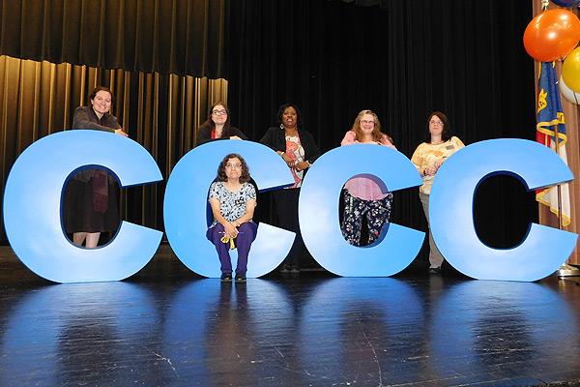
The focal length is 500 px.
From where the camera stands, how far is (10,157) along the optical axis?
5926 millimetres

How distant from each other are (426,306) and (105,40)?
510 cm

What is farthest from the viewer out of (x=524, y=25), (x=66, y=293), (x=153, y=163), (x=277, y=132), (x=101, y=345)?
(x=524, y=25)

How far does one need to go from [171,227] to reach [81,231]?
63 cm

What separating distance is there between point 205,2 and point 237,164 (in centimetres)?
402

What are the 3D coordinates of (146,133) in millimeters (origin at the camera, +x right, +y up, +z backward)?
(-1831, 758, -6422)

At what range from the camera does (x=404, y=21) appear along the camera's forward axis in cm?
549

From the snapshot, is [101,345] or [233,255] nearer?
[101,345]

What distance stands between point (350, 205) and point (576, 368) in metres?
2.25

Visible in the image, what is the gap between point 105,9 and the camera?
590 centimetres

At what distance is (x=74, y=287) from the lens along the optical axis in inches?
105

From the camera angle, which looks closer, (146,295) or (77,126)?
(146,295)

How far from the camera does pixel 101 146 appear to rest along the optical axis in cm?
287

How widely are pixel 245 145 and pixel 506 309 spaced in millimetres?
1751

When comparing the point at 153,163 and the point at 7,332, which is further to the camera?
the point at 153,163

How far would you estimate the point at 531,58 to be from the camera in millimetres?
4309

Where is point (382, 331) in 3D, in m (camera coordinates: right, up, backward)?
(0.32, -0.48, -1.74)

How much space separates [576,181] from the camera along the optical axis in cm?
384

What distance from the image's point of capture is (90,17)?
19.0 ft

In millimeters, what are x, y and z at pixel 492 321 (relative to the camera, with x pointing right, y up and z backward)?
(763, -483, -1897)

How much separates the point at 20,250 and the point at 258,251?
130 cm

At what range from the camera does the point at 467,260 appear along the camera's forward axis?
3090mm

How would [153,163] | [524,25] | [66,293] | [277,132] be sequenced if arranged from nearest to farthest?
[66,293]
[153,163]
[277,132]
[524,25]
